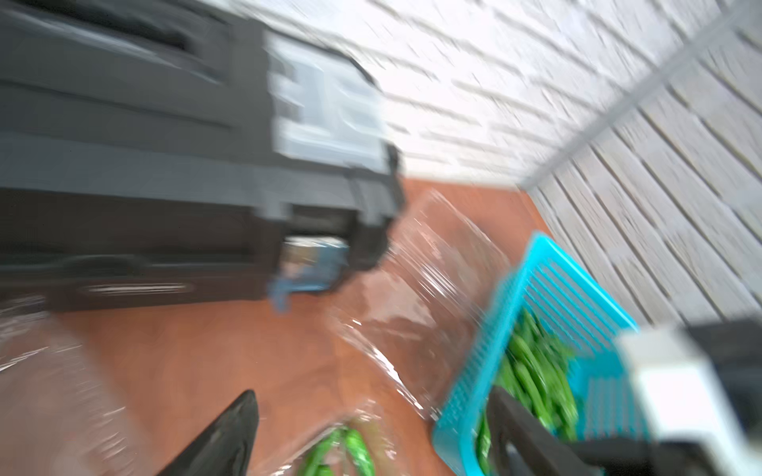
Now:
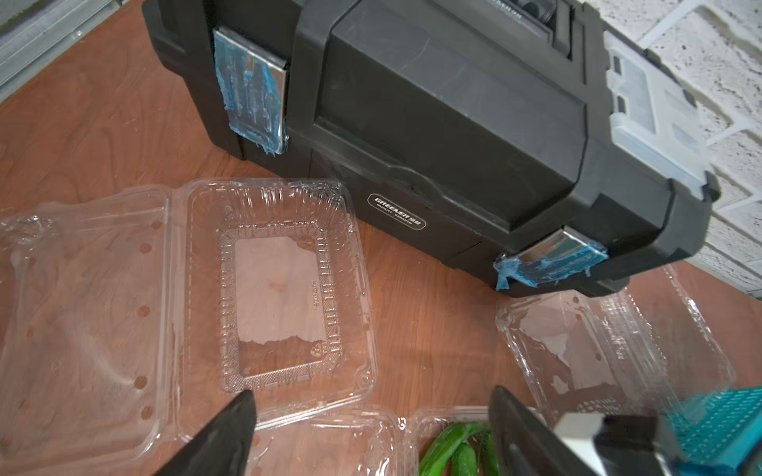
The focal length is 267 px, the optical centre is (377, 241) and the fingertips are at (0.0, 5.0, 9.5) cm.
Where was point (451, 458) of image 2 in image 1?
out of view
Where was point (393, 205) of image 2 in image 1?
[125, 286]
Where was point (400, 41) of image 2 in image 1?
out of view
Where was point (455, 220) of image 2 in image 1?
[188, 277]
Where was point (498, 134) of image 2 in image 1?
[135, 195]
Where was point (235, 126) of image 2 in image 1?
out of view
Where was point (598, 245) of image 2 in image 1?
[332, 239]
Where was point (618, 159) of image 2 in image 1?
[290, 167]
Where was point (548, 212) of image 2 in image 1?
[259, 235]
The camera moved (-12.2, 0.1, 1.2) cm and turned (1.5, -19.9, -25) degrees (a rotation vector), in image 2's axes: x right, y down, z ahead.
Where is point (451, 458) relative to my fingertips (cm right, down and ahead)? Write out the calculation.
In image 1: out of view, so can't triangulate
Depth: about 24.2 cm
Right of the camera: about 6.8 cm
Down from the camera: about 18.5 cm
Offset = (right, down, depth) - fingertips = (6.8, 18.5, 24.2) - (0.0, 5.0, 9.5) = (6.8, 13.5, 14.7) cm
Between the fingers? no
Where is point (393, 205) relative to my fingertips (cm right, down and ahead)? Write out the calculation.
In image 1: (125, 286)
Lens distortion: small
With the camera's turn undone = (125, 286) rotated by (-1.5, 19.9, 25) degrees = (262, 213)
Parallax in x = 262 - 393 = -131 px
Pixels from centre = 262 - 377 = -115 px
Depth = (focal length * move right - pixels from centre * move ahead) / parallax = (267 * (-12.2) - (-115) * 1.2) / (-131) = (-3257.4 - (-138)) / (-131) = -3119.4 / (-131) = 23.8 cm
Right of the camera: about 1.4 cm
Down from the camera: about -3.0 cm
Offset = (right, down, depth) - fingertips = (1.4, -3.0, 23.8) - (0.0, 5.0, 9.5) = (1.4, -8.0, 14.3) cm
Between the fingers? no
